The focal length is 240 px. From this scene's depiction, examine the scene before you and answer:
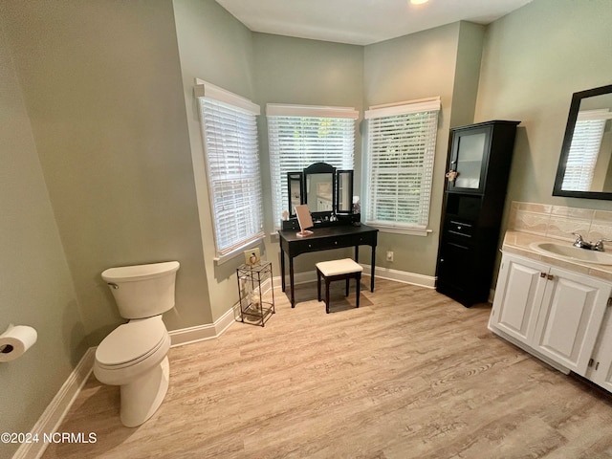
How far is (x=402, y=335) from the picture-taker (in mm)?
2158

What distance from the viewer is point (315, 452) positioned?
1.27 metres

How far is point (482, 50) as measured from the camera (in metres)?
2.46

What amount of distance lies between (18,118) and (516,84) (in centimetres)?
387

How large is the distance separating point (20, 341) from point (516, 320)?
3179mm

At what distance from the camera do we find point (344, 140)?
9.55ft

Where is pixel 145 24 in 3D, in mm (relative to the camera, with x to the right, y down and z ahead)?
(-1071, -1372, 1581)

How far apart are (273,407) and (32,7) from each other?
9.30ft

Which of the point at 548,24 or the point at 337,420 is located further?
the point at 548,24

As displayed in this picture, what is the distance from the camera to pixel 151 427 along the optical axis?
1420 millimetres

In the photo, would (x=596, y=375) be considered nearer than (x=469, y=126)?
Yes

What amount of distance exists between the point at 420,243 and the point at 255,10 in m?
2.90

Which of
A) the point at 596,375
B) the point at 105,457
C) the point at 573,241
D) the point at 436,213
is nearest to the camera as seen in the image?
the point at 105,457

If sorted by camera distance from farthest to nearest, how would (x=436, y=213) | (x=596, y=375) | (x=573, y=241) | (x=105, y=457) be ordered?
(x=436, y=213)
(x=573, y=241)
(x=596, y=375)
(x=105, y=457)

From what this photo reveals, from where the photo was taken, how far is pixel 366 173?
305 cm

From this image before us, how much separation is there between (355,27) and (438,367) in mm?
3197

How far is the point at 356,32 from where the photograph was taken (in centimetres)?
249

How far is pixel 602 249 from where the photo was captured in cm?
175

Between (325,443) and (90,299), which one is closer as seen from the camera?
(325,443)

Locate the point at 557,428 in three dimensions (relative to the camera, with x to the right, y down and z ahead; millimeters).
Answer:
(1447, 1145, 1357)

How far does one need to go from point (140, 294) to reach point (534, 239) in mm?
3246

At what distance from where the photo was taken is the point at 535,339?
1.79 metres

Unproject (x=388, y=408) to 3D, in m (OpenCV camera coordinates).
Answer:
(0.52, 1.13, 1.49)
